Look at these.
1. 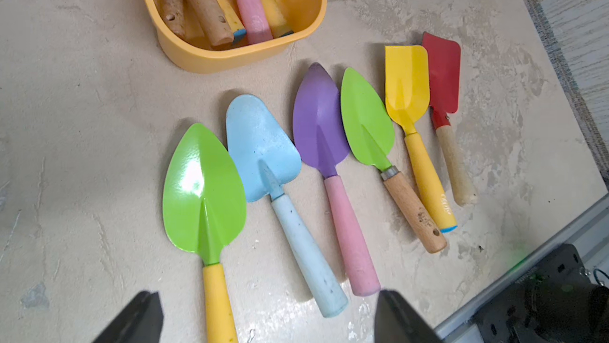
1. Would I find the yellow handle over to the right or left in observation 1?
Right
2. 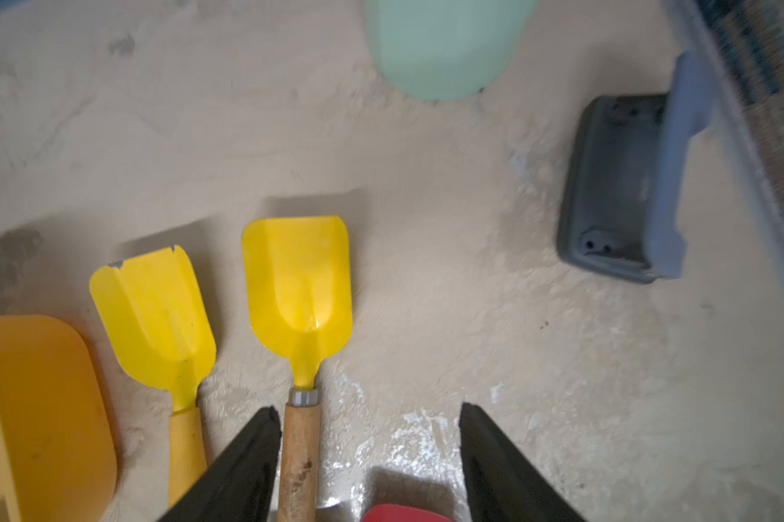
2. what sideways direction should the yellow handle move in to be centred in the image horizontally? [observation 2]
Right
